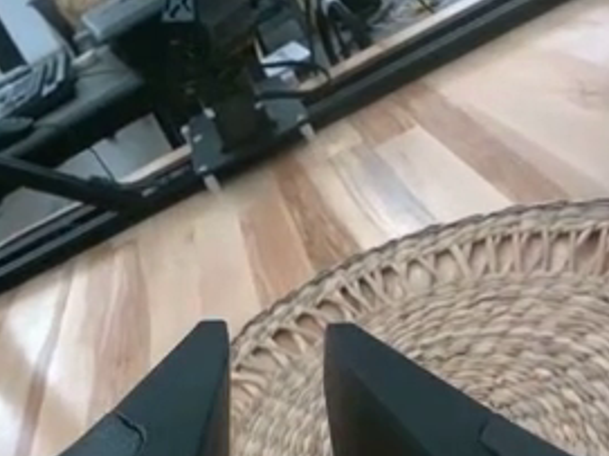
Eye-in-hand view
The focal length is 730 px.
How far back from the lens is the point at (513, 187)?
roughly 49.3 centimeters

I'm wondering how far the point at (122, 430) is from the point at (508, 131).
roughly 52.7 centimeters

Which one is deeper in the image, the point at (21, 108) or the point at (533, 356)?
the point at (21, 108)

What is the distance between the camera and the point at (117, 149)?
roughly 109.3 centimeters

